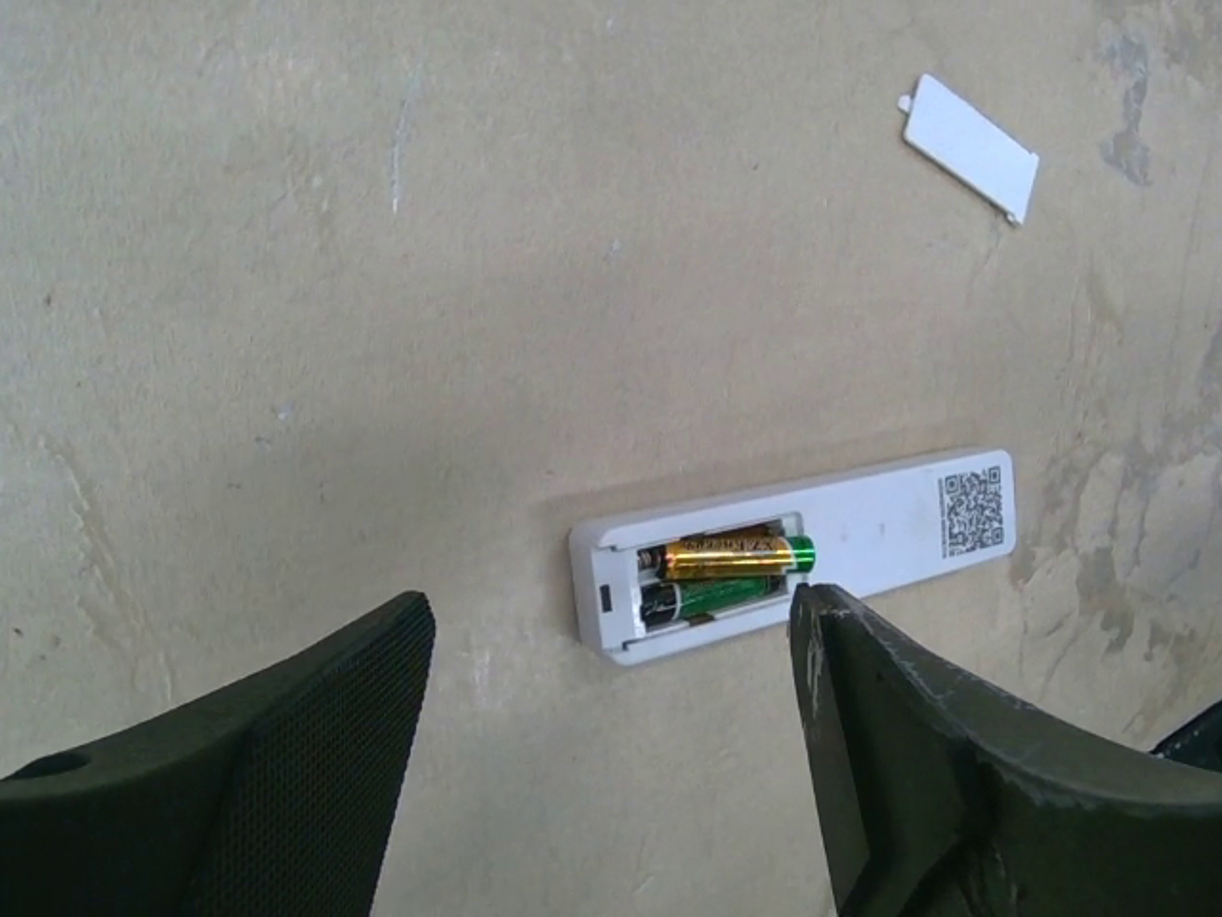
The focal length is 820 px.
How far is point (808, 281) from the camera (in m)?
0.249
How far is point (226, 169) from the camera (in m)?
0.173
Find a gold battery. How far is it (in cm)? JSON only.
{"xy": [728, 554], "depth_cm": 21.2}
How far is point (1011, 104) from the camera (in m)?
0.288
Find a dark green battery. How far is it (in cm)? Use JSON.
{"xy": [673, 600], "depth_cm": 21.0}
